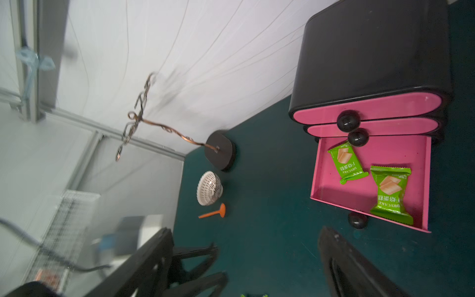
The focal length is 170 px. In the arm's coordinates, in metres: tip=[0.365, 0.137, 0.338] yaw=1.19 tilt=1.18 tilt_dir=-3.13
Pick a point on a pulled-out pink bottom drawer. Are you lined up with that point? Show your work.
Pulled-out pink bottom drawer: pixel (404, 151)
Going straight down, the gripper lands at: (365, 253)
Gap right in the image ~ 0.113 m
Gap up in the image ~ 0.146 m
Image right, in the arm's axes = (cos(yaw), sin(yaw)) = (cos(1.19), sin(1.19)) = (0.372, 0.928)
Image up, in the arm's axes = (-sin(yaw), cos(yaw)) = (-0.928, 0.372)
Move = gap right * image right + gap up * image up = 0.113 * (0.372, 0.928) + 0.146 * (-0.928, 0.372) = (-0.093, 0.159) m
Target = tip + move = (0.365, 0.137) + (-0.093, 0.159) = (0.272, 0.296) m
Distance to move = sqrt((-0.093)**2 + 0.159**2) = 0.184 m
Lined up (within 0.02 m)? 0.184 >= 0.02, so no
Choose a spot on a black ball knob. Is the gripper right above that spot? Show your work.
Black ball knob: pixel (358, 137)
Going straight down, the gripper lands at: (365, 253)
Gap right in the image ~ 0.060 m, after correcting for the viewing angle (in raw pixels, the point is left of the landing spot)
Gap up in the image ~ 0.151 m
Image right, in the arm's axes = (cos(yaw), sin(yaw)) = (cos(1.19), sin(1.19)) = (0.372, 0.928)
Image up, in the arm's axes = (-sin(yaw), cos(yaw)) = (-0.928, 0.372)
Move = gap right * image right + gap up * image up = 0.060 * (0.372, 0.928) + 0.151 * (-0.928, 0.372) = (-0.118, 0.112) m
Target = tip + move = (0.365, 0.137) + (-0.118, 0.112) = (0.247, 0.249) m
Distance to move = sqrt((-0.118)**2 + 0.112**2) = 0.163 m
Lined up (within 0.02 m)? 0.163 >= 0.02, so no
